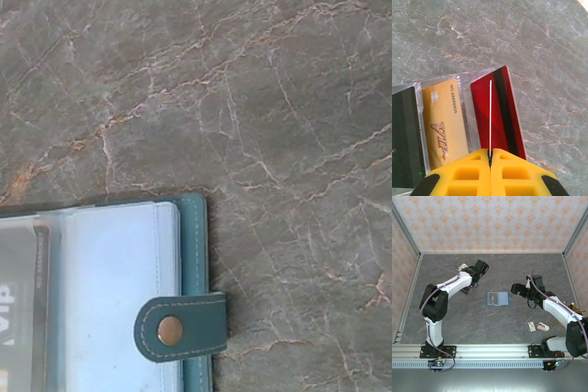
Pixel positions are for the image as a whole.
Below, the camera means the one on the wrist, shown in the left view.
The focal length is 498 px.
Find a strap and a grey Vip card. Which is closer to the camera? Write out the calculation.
Strap: at (184, 329), depth ≈ 17.4 cm
Grey Vip card: at (6, 317), depth ≈ 24.9 cm
Depths: 17.4 < 24.9
Closer: strap
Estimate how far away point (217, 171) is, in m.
0.218
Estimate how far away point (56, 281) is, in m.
0.239
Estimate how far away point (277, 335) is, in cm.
19.4
